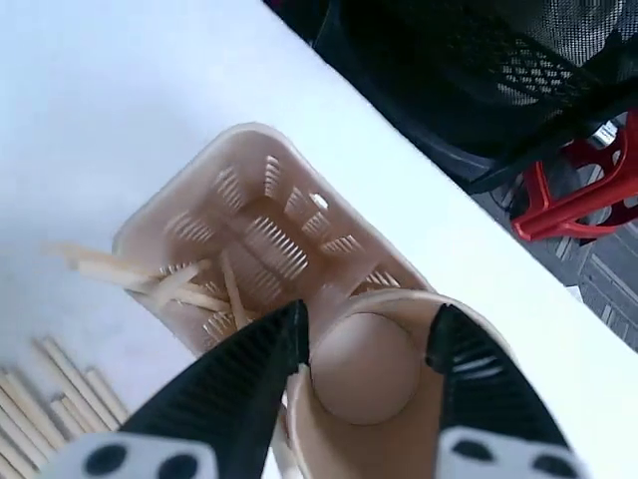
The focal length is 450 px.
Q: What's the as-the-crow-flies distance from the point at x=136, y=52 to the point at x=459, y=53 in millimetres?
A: ~454 mm
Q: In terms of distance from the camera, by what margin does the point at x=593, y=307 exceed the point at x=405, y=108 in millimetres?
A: ~665 mm
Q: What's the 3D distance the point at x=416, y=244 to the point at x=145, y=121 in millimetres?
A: ~225 mm
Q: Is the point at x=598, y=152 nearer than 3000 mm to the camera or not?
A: yes
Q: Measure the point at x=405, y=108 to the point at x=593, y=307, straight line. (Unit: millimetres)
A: ~1045 mm
